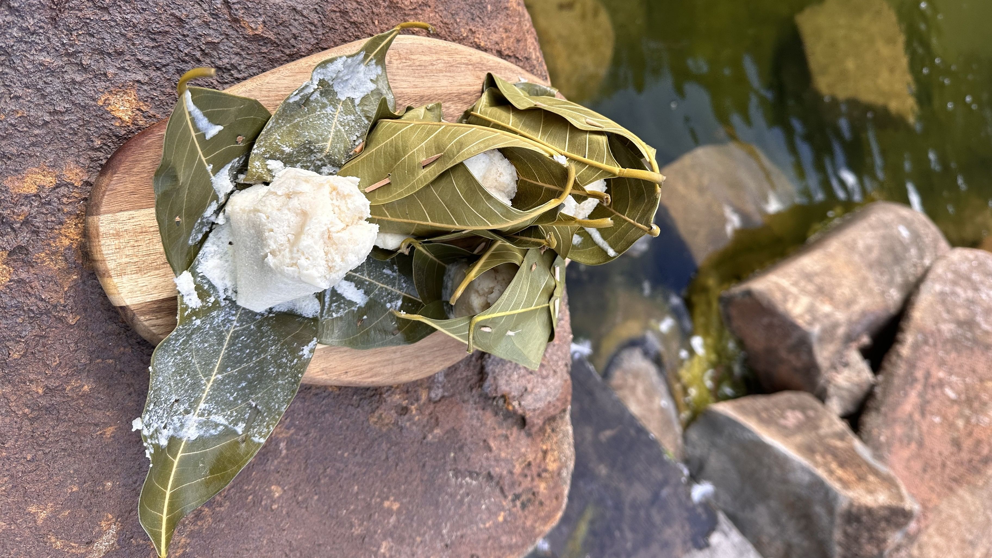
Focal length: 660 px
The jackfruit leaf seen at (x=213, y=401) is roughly 7.0 cm across.
